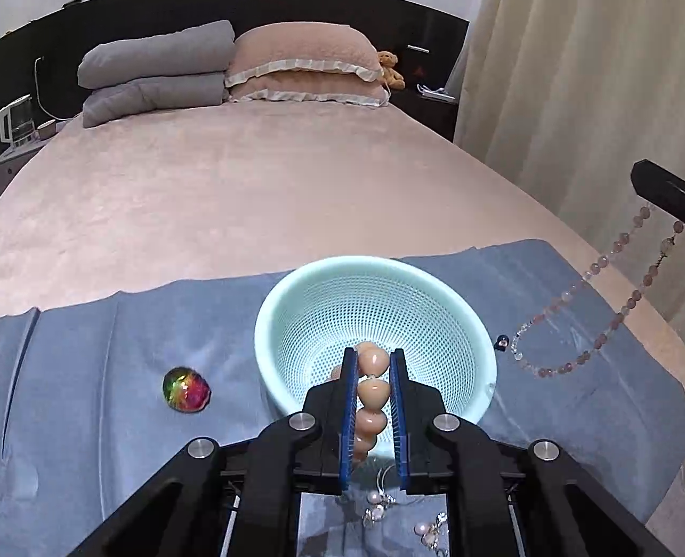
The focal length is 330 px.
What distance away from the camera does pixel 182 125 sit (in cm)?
83.8

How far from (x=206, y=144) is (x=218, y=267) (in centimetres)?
48.6

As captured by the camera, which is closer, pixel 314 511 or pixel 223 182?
pixel 314 511

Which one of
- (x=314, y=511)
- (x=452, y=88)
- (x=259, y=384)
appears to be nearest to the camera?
(x=314, y=511)

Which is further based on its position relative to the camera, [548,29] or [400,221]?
[548,29]

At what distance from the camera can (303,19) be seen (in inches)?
47.75

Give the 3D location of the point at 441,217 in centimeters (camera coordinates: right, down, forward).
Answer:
(18.5, -11.5, 59.0)

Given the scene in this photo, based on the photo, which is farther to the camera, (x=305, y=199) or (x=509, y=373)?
(x=305, y=199)

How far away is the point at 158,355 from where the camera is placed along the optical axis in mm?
298

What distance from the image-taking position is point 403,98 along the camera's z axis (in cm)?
146.9

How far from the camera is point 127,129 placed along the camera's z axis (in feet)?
2.650

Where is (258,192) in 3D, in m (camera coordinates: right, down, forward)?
(-0.152, -0.153, 0.567)

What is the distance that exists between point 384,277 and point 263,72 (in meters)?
1.140

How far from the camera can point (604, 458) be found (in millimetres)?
250

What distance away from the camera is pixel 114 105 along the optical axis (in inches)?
33.70

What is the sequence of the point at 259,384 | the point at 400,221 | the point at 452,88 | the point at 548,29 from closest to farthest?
the point at 259,384 → the point at 400,221 → the point at 548,29 → the point at 452,88

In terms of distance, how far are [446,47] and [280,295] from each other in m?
1.941

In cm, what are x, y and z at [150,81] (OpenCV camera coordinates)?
(-71.7, -70.4, 88.4)

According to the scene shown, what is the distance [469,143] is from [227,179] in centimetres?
133.7

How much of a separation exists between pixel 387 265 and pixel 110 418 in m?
0.327

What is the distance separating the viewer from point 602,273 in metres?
0.551

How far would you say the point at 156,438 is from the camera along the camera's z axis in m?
0.236

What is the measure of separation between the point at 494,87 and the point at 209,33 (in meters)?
1.277
